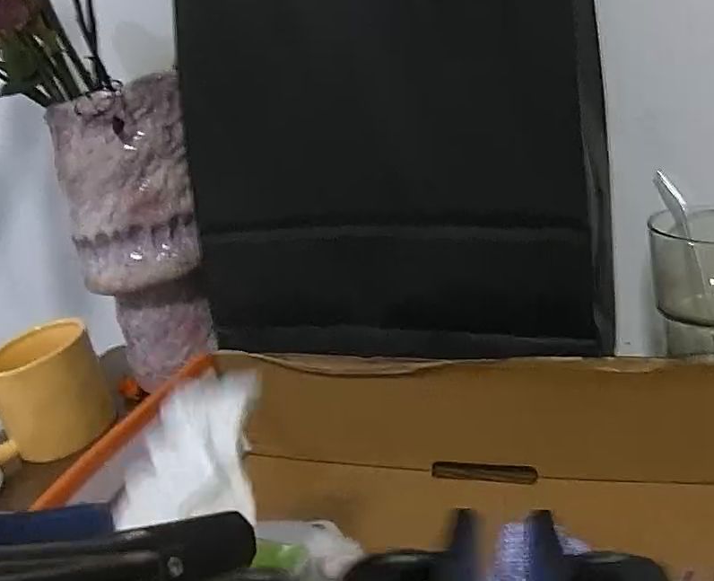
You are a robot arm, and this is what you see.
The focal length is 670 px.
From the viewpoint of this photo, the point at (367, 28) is 34.6 cm away.
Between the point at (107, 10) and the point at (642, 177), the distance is 48.6 cm.
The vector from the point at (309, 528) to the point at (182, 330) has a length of 27.5 cm.
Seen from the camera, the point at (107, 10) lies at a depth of 55.4 cm.
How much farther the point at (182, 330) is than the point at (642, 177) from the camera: 9.8 cm.
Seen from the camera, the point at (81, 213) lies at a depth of 46.6 cm.
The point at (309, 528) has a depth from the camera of 26.7 cm.
